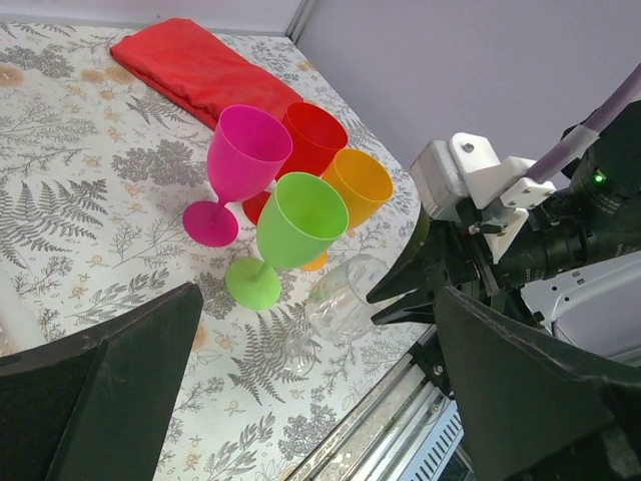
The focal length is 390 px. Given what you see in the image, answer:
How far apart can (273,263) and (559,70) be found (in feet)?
2.054

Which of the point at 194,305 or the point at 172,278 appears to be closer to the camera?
the point at 194,305

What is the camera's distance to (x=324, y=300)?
370mm

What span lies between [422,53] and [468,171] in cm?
72.4

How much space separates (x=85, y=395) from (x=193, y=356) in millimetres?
359

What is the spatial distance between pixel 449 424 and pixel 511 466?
1.632ft

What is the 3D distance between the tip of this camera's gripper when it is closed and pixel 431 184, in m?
0.105

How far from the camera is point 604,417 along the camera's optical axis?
0.198ft

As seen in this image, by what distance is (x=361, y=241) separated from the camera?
25.71 inches

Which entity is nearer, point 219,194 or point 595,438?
point 595,438

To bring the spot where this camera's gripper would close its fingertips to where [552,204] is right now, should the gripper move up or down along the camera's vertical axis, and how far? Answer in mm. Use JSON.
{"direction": "up", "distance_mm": 46}

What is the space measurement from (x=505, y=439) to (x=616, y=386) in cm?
4.1

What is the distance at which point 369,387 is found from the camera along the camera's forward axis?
501mm

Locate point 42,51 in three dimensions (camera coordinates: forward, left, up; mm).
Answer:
(542, 395, 274)

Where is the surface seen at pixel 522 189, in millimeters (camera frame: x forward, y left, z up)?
(177, -91, 26)

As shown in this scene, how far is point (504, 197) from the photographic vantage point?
186mm

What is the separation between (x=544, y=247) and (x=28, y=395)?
10.72 inches

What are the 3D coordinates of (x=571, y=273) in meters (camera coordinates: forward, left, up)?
(0.485, -0.313, -0.034)

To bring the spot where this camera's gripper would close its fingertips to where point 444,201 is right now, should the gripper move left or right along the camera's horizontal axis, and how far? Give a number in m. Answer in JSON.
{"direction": "right", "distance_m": 0.068}

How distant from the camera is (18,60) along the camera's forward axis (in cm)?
51.3

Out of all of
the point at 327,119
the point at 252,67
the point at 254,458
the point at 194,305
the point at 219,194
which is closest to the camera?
the point at 194,305

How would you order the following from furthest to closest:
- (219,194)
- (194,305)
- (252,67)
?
(252,67)
(219,194)
(194,305)

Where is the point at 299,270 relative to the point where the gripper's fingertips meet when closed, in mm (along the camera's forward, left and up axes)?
(403, 28, -15)

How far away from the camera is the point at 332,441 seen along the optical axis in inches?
17.22

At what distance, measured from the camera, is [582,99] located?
66.8cm

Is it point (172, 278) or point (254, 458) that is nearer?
point (254, 458)

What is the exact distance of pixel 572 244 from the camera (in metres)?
0.252
